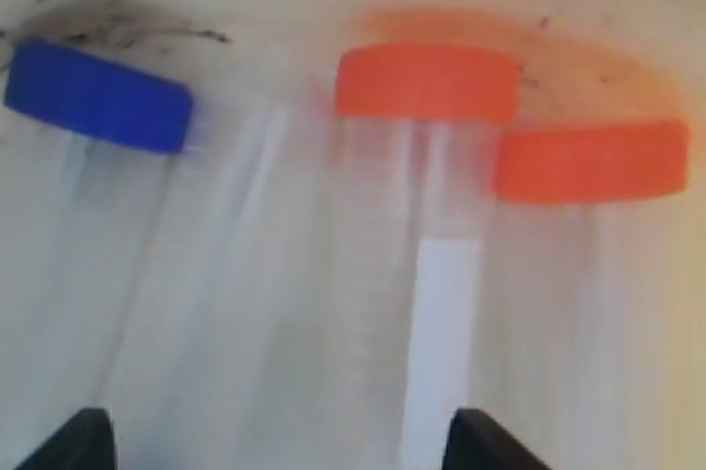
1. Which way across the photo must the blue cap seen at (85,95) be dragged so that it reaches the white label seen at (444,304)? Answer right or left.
Right
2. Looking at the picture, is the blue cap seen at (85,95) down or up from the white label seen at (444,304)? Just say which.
Up
